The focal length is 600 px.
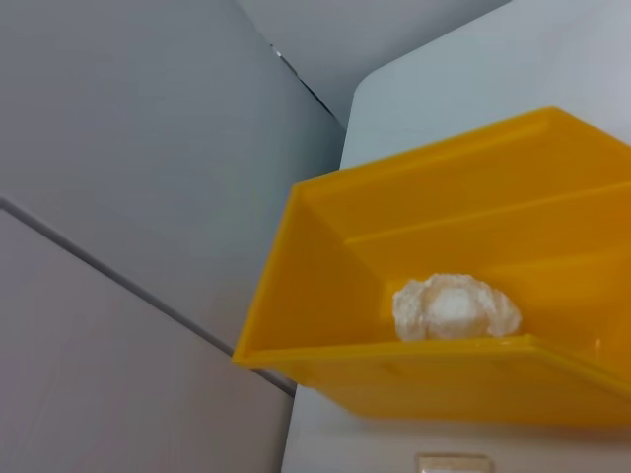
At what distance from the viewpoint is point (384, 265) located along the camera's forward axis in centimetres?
45.4

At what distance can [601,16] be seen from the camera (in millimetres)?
501

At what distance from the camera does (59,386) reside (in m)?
0.335

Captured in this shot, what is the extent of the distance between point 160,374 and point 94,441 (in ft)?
0.199

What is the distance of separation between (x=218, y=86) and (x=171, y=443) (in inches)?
13.03

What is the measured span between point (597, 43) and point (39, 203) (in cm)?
43.3

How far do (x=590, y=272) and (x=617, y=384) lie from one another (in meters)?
0.138

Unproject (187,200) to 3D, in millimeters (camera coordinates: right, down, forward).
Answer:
(-94, -30, 469)

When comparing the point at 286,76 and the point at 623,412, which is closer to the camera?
the point at 623,412

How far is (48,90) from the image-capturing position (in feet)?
1.306

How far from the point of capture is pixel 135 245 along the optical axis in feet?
1.340

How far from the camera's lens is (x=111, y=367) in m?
0.365

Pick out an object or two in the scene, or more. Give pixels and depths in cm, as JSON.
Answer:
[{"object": "trash can", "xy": [413, 384], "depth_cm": 32.6}]

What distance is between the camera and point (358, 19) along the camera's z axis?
2.169 feet

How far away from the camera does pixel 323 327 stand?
0.410m

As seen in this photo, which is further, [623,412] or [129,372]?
[129,372]

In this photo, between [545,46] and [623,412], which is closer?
[623,412]

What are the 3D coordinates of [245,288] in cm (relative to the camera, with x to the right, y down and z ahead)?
(-5.1, 4.0, 48.6)
